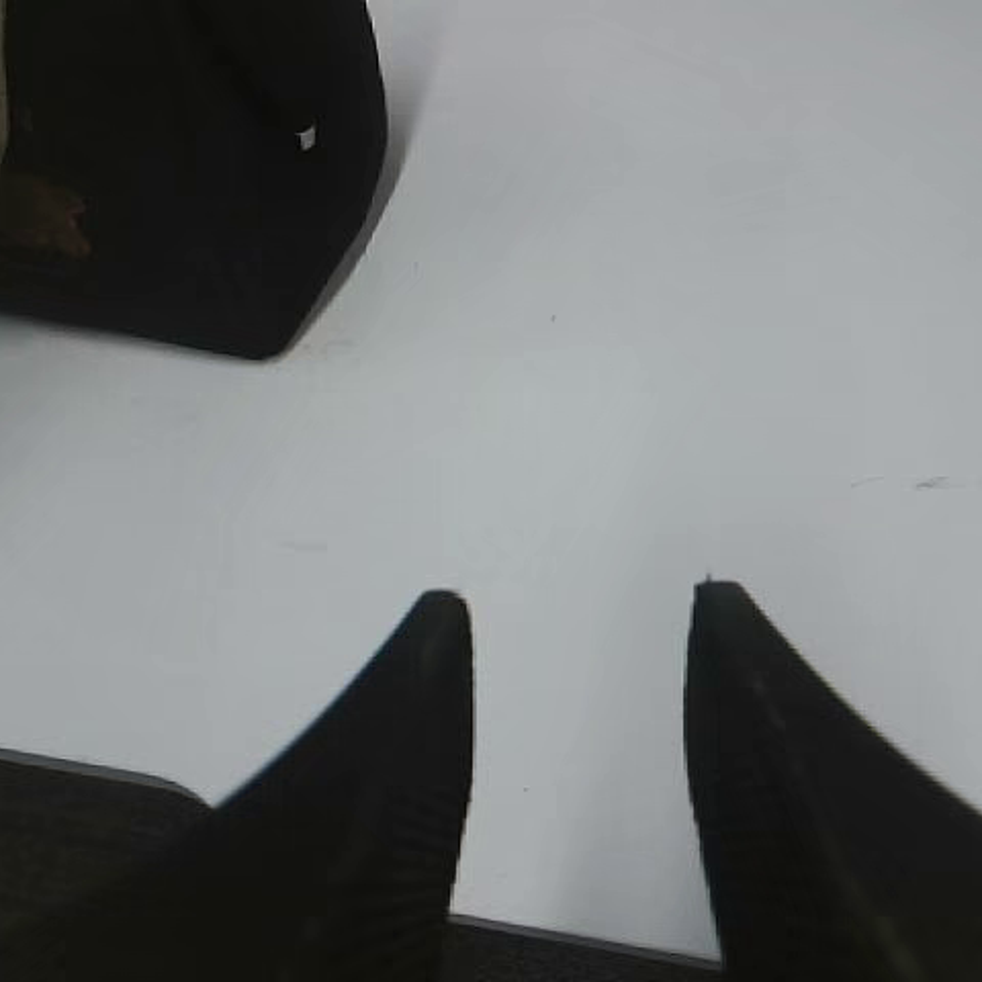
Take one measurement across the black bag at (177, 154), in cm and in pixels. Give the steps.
Real size: about 14.9 cm
Edges: (14, 123), (373, 192)
Apparent size = sqrt((373 - 14)^2 + (192 - 123)^2) = 366 px
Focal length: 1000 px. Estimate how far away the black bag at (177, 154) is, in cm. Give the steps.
Depth = focal length * real size / apparent size = 1000 * 14.9 / 366 = 40.7 cm
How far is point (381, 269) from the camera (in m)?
0.470
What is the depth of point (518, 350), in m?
0.442
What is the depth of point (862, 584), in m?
0.377
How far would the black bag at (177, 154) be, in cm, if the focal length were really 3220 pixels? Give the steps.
Depth = focal length * real size / apparent size = 3220 * 14.9 / 366 = 131.1 cm
